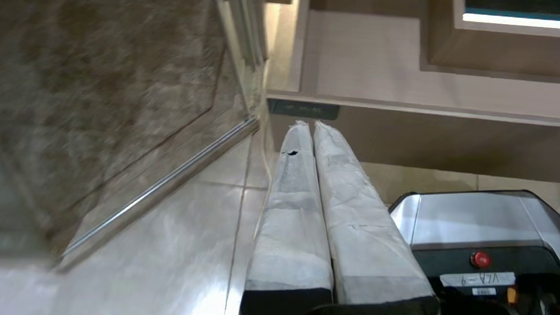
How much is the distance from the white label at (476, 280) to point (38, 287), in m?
~0.938 m
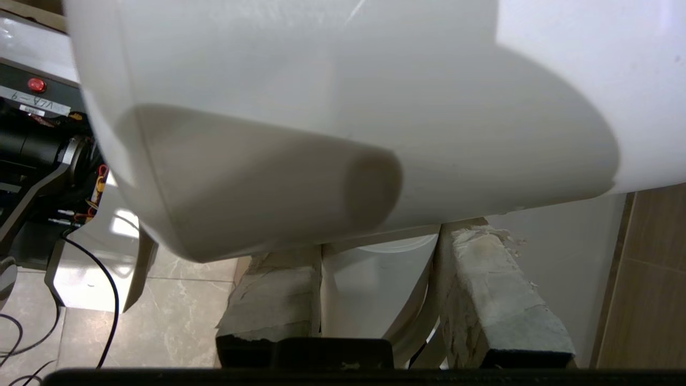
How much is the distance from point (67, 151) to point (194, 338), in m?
~0.661 m
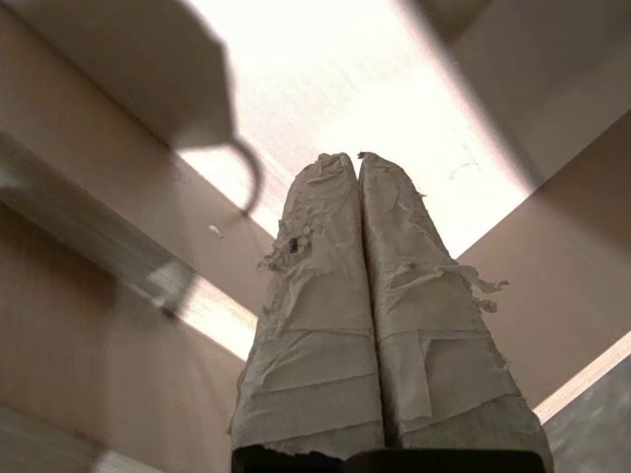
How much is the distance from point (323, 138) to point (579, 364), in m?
~0.187 m
